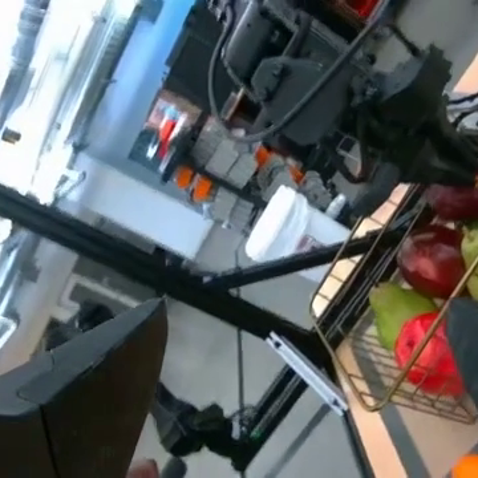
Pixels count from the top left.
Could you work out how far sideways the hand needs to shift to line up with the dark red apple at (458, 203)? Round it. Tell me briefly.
My estimate is 19 cm right.
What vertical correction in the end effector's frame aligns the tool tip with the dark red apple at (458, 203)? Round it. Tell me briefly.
You'd move 6 cm down.
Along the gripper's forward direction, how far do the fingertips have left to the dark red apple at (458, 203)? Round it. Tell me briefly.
That'd be 33 cm.
